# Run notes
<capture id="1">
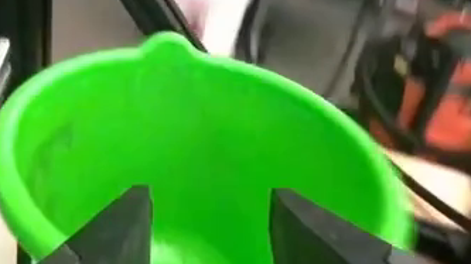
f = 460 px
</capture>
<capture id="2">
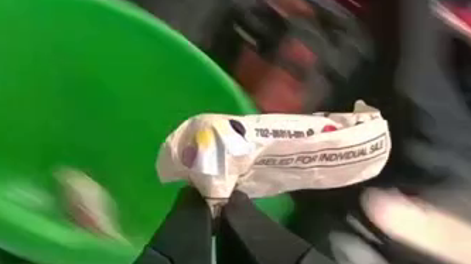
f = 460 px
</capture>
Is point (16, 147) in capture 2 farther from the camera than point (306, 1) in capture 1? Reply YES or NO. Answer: NO
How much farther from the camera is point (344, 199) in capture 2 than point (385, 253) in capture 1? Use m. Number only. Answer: 0.27
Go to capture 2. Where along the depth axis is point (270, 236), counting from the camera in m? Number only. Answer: 0.08
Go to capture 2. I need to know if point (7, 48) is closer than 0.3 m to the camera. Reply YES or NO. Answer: YES
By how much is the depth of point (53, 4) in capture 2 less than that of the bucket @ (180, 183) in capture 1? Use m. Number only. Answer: 0.06
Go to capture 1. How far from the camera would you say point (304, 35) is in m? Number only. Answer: 2.64
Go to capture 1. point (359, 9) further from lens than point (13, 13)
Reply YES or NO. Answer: YES
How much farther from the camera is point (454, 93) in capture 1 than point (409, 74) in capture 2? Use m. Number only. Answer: 1.41
